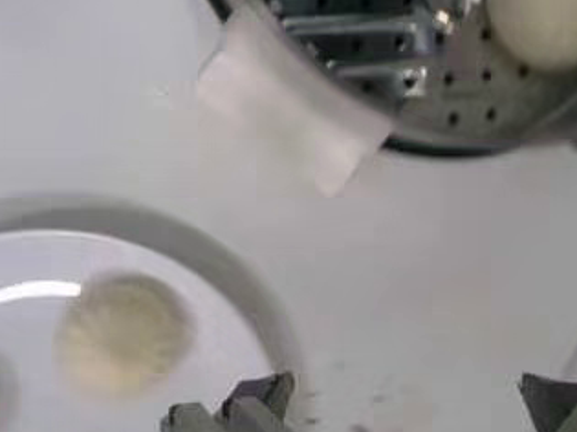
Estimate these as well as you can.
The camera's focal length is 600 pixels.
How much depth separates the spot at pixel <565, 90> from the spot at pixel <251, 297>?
Roughly 12.2 centimetres

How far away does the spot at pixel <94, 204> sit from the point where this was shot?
Roughly 44.9 centimetres

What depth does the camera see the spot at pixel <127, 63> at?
Roughly 45.1 centimetres

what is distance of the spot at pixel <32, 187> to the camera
Roughly 44.3 centimetres

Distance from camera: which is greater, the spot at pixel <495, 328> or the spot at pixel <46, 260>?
The spot at pixel <495, 328>

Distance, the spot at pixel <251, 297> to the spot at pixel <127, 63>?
Roughly 19.1 centimetres

